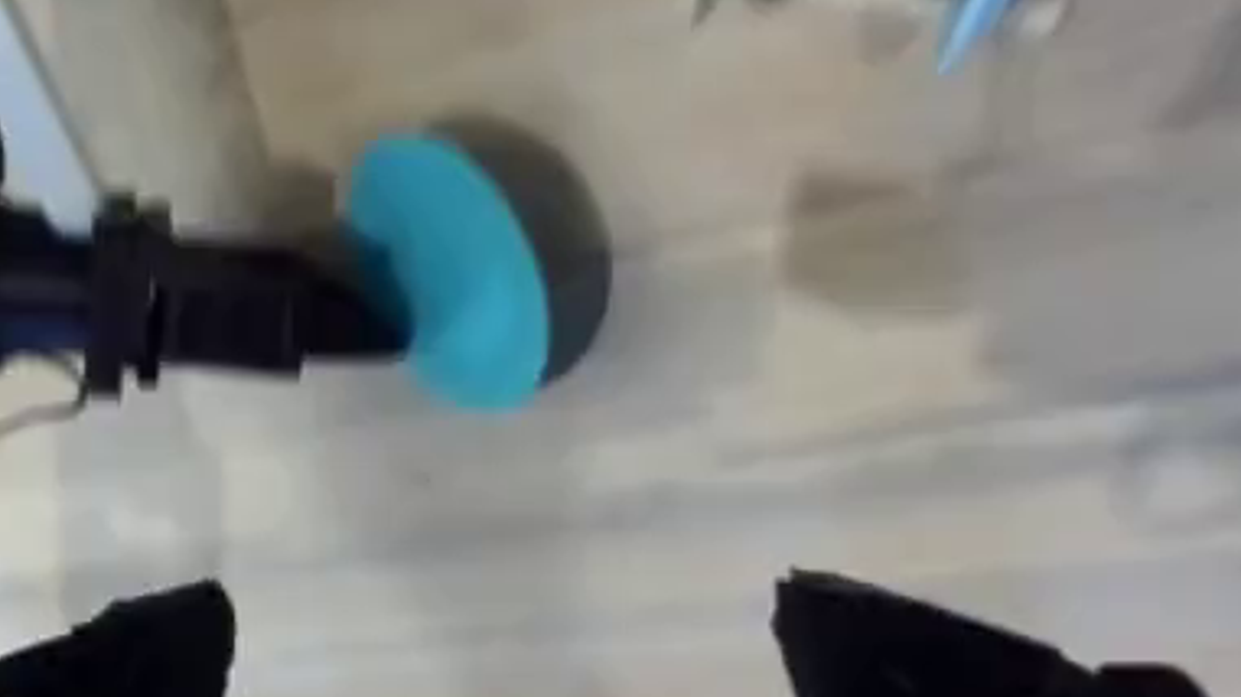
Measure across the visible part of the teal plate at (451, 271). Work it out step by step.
Physical size ≈ 11.4 cm
Edge pixels: (387, 138), (519, 403)
Apparent size = √((519 - 387)² + (403 - 138)²) = 296 px
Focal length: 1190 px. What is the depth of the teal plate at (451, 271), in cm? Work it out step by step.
Depth = focal length × physical size / apparent size = 1190 × 11.4 / 296 = 45.8 cm
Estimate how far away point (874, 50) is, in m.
0.406
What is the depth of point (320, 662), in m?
0.599
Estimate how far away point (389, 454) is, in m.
0.538
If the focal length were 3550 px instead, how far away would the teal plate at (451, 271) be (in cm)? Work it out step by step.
Depth = focal length × physical size / apparent size = 3550 × 11.4 / 296 = 136.7 cm
